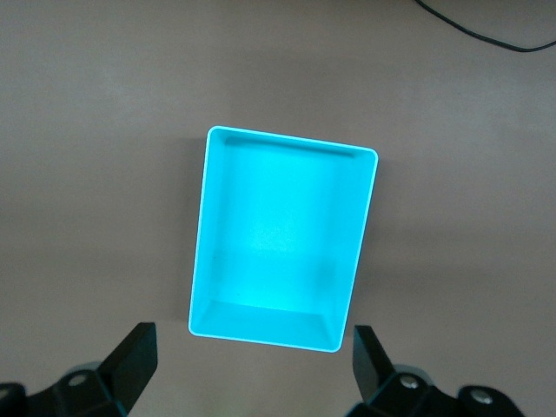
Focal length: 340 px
(1) What's farther from the viewpoint: the spot at (504, 96) or the spot at (35, 380)?
Solution: The spot at (35, 380)
(2) For this image, determine the depth of the spot at (121, 283). Answer in mm.
Solution: About 602 millimeters
(3) The spot at (35, 380) to the spot at (375, 254), how far, in mm?
Solution: About 683 millimeters
(4) I'd like the distance from the camera to the spot at (426, 235). Answer in mm.
Solution: About 589 millimeters
